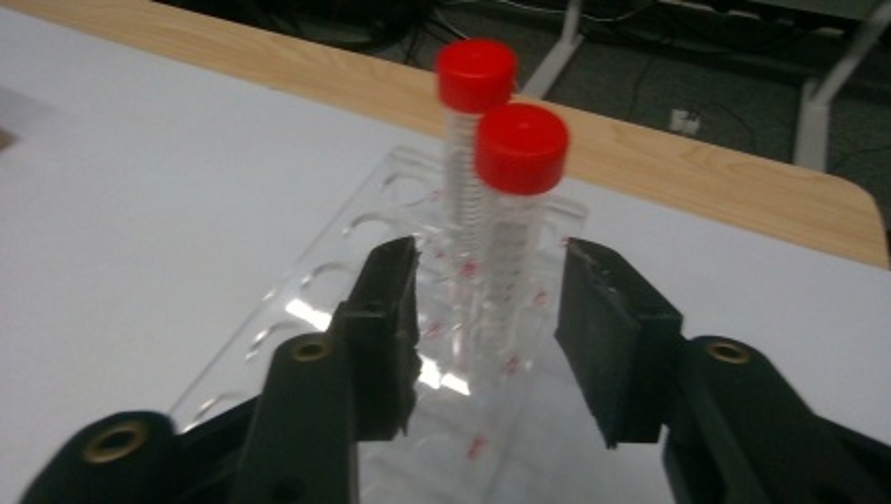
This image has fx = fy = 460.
What does the red cap near [473, 61] measure across? I need it in centimetres.
1.9 centimetres

What's the distance from my viewpoint to the red cap near [473, 61]? I need it in centimetres.
11.6 centimetres

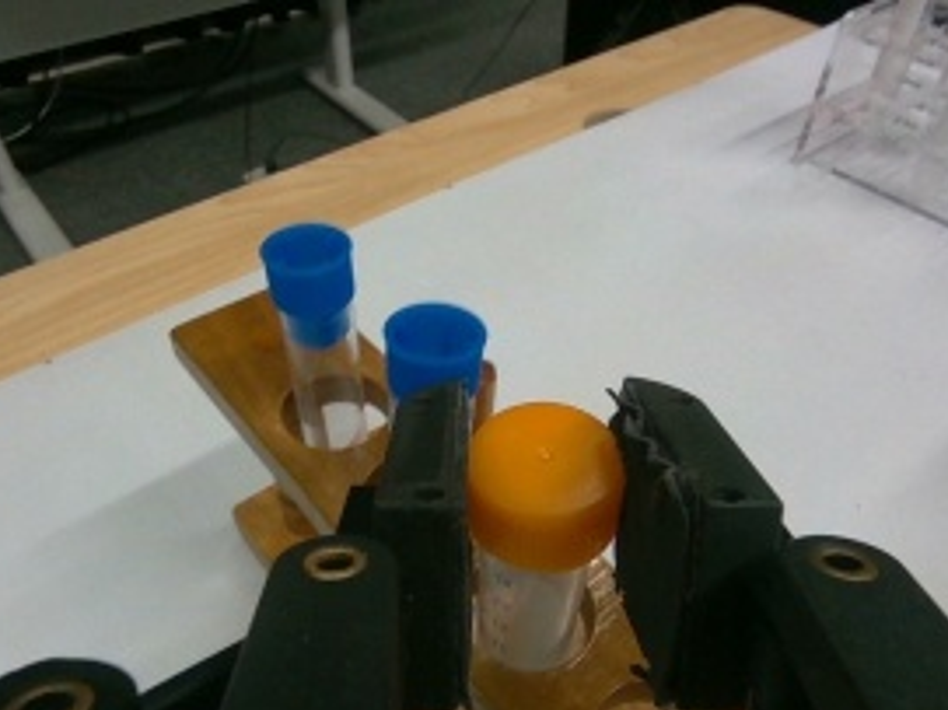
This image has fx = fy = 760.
What does the blue cap near [432, 330] measure across? I need it in centimetres.
1.3 centimetres

What's the distance from my viewpoint to the blue cap near [432, 330]? I need it in centimetres.
10.8 centimetres

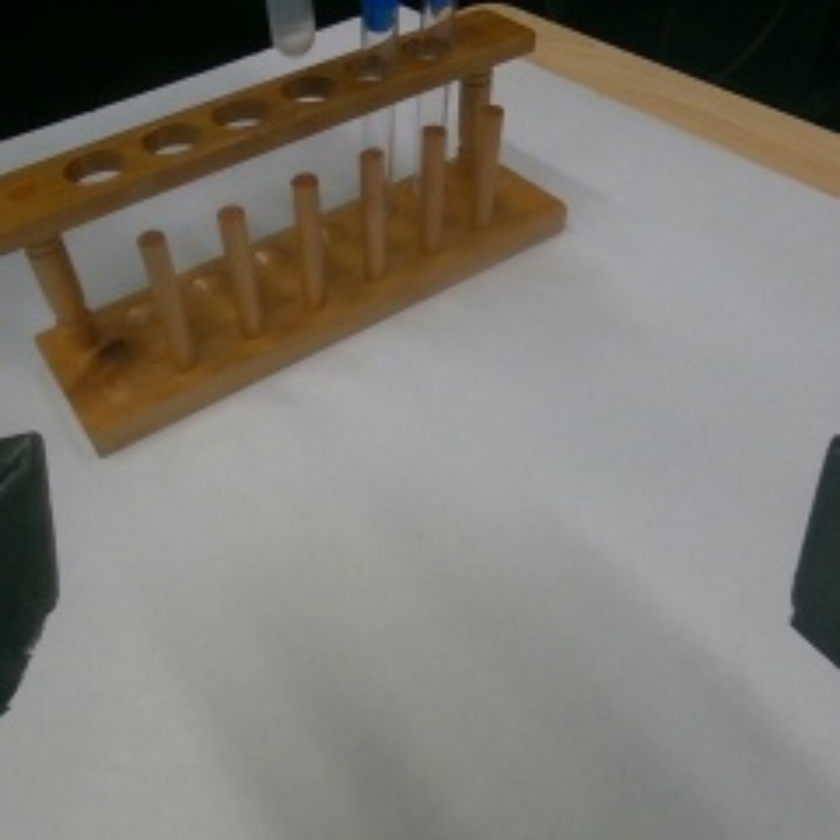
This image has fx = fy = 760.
What does the wooden rack measure across? I need it in centimetres.
10.4 centimetres

What's the distance from my viewpoint to the wooden rack? I need it in centimetres.
30.5 centimetres

